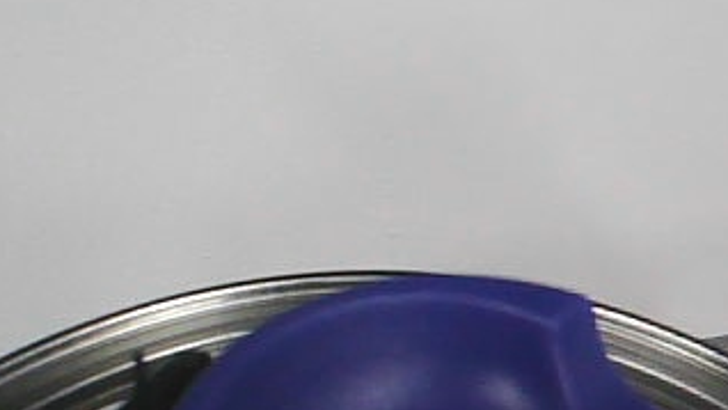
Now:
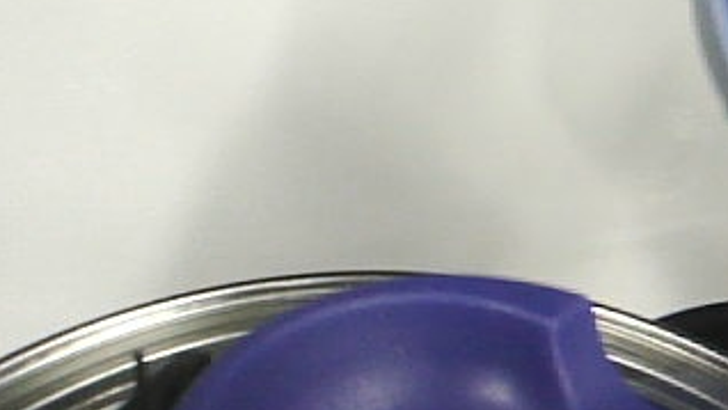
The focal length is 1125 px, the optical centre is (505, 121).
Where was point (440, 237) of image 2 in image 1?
[605, 228]
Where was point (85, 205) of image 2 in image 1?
[272, 183]
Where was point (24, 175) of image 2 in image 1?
[217, 152]
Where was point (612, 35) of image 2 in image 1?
out of view
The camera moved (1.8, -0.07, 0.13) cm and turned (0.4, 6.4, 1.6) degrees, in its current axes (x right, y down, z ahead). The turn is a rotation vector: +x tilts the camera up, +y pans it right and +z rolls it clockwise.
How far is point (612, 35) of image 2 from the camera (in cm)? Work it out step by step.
Same point in image 1: out of view, so can't triangulate
Depth by eye ≈ 48.3 cm
